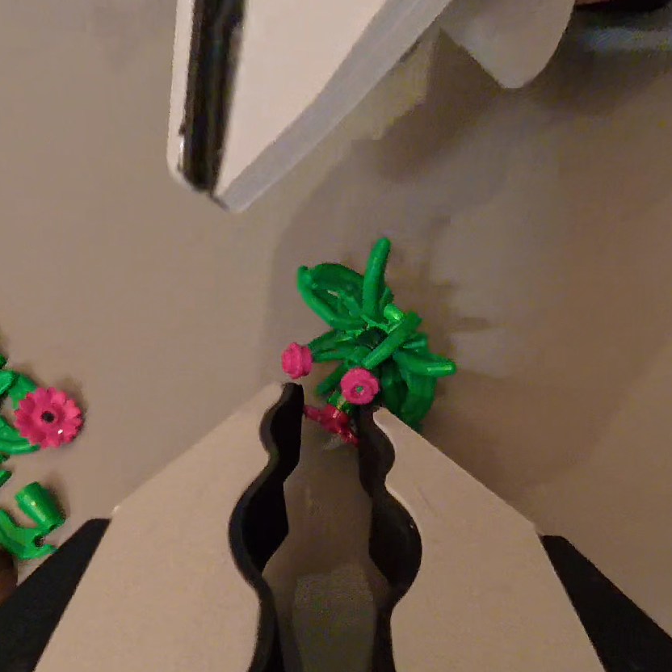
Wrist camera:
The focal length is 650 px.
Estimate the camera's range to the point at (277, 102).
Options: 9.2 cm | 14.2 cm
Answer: 9.2 cm
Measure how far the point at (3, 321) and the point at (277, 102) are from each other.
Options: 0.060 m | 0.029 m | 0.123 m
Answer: 0.123 m
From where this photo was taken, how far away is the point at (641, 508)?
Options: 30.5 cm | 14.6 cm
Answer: 14.6 cm
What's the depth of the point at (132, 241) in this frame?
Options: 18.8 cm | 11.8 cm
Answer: 18.8 cm
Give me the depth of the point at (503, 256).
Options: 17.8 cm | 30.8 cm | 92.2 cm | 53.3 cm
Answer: 17.8 cm
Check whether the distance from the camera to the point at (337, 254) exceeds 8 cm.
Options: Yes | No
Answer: Yes
